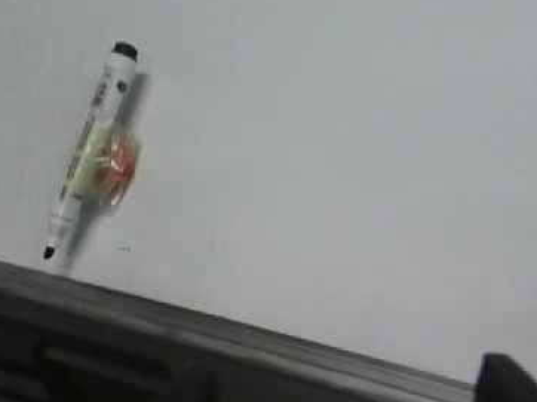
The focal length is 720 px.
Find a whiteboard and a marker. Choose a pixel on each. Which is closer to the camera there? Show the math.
Whiteboard: at (389, 169), depth: about 35.7 cm
Marker: at (113, 86), depth: about 40.9 cm
Comparison: 35.7 < 40.9
Closer to the camera: whiteboard
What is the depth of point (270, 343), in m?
0.36
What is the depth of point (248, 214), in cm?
38.7
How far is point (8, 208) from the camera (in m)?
0.46
